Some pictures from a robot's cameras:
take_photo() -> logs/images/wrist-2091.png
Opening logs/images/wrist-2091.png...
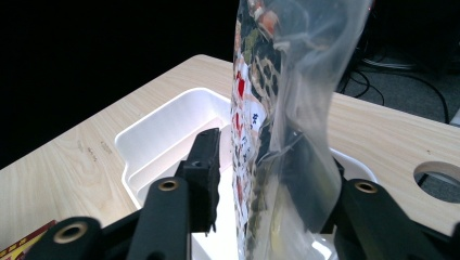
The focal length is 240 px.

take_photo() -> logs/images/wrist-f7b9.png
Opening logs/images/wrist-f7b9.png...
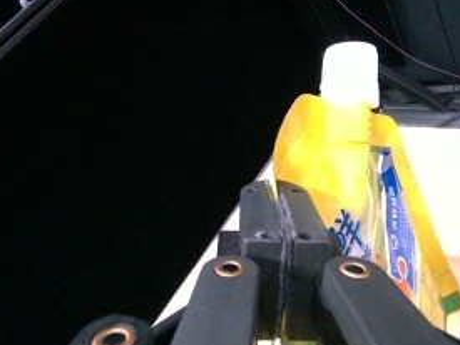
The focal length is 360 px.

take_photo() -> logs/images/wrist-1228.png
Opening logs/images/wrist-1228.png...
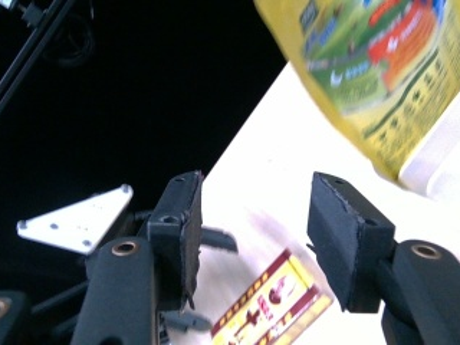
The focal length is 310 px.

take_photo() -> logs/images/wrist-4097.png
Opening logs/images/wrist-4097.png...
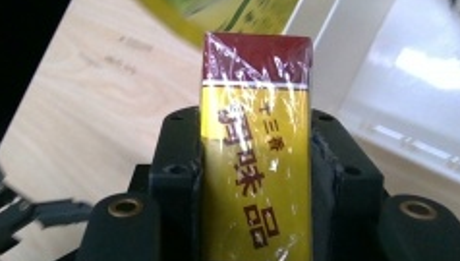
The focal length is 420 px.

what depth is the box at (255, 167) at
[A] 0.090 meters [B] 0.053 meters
[A]
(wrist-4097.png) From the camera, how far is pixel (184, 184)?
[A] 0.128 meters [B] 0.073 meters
[B]
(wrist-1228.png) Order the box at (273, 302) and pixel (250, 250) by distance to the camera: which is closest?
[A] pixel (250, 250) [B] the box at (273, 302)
[B]
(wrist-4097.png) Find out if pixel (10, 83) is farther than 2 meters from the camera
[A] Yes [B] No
[B]
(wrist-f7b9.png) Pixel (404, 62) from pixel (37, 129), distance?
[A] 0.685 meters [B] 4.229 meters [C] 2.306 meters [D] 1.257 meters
[D]
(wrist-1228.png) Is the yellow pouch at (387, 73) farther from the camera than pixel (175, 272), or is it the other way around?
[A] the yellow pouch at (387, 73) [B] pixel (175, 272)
[A]
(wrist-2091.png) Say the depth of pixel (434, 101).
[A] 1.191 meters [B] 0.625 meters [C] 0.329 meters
[A]
